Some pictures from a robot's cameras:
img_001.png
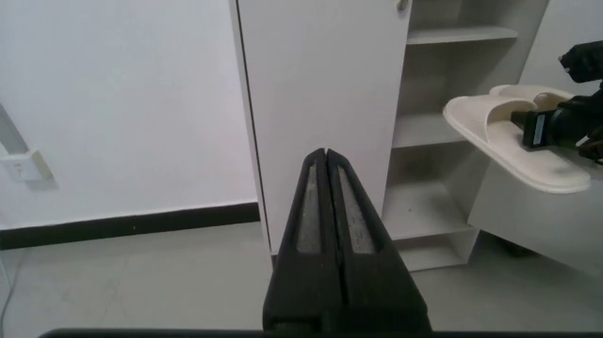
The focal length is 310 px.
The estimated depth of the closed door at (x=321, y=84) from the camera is 43 centimetres.
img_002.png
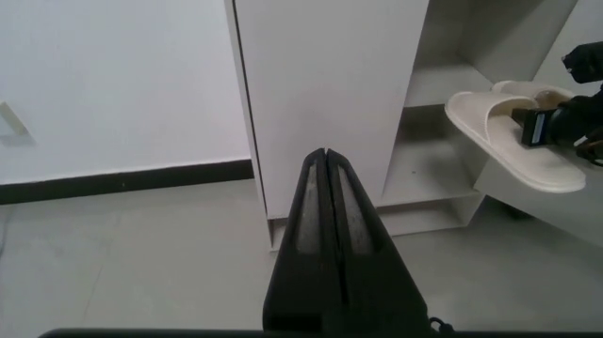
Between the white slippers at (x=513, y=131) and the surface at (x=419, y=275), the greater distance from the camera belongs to the surface at (x=419, y=275).
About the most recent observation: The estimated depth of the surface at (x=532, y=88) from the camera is 36 centimetres.
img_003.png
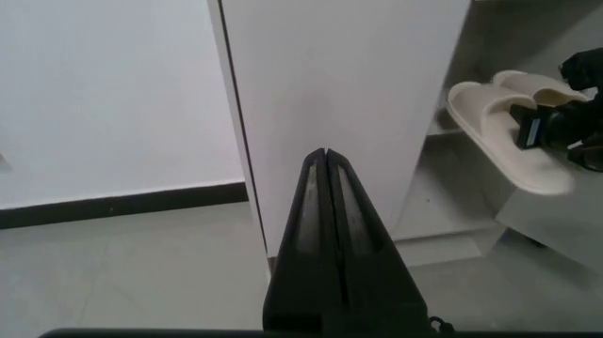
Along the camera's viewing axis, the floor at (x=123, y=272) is 62 centimetres out.
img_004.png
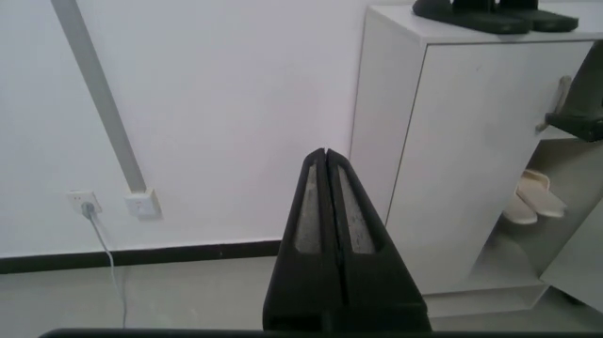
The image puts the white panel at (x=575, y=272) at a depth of 66 centimetres.
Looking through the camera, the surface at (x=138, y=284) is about 83 centimetres away.
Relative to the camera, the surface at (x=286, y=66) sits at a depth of 60 centimetres.
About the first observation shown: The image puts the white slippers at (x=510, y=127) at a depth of 35 centimetres.
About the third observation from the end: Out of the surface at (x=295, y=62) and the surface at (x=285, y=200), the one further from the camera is the surface at (x=285, y=200).
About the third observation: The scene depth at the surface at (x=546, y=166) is 31 centimetres.
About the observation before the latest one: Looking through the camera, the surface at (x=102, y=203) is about 67 centimetres away.
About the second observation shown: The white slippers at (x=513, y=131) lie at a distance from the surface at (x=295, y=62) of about 26 centimetres.
